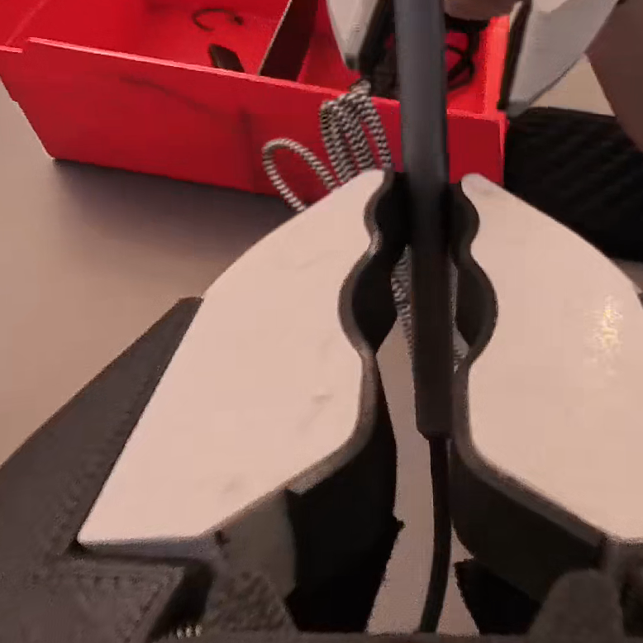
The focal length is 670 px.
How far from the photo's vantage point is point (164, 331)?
9.5 centimetres

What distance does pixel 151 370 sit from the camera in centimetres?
8.9

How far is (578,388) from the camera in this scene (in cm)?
7.8

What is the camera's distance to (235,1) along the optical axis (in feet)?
1.700

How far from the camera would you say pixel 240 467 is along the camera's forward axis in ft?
0.249

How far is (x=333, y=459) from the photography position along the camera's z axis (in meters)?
0.075

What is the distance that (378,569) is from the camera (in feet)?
1.043

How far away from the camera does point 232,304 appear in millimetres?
97

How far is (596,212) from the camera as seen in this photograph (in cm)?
40.1
